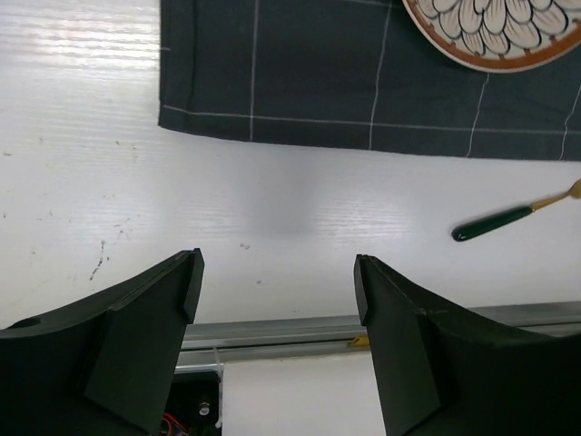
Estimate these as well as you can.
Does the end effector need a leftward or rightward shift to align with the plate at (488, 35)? Right
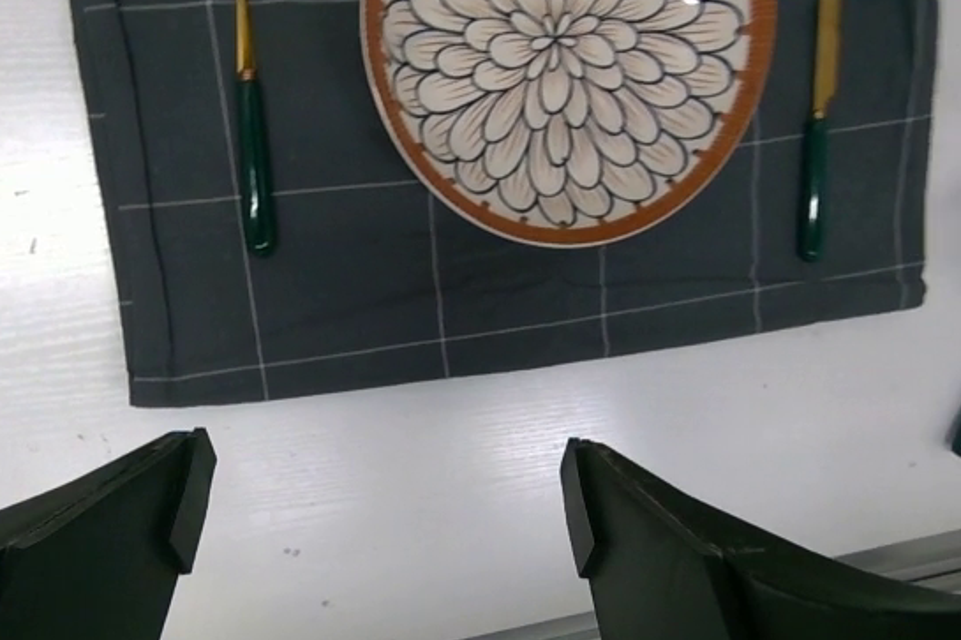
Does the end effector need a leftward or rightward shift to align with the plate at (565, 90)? Right
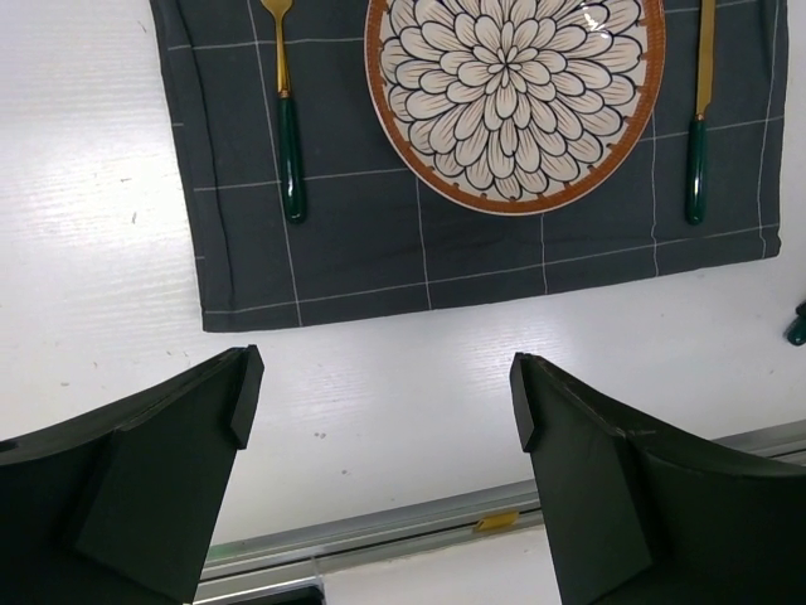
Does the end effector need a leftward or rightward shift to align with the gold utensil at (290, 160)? Left
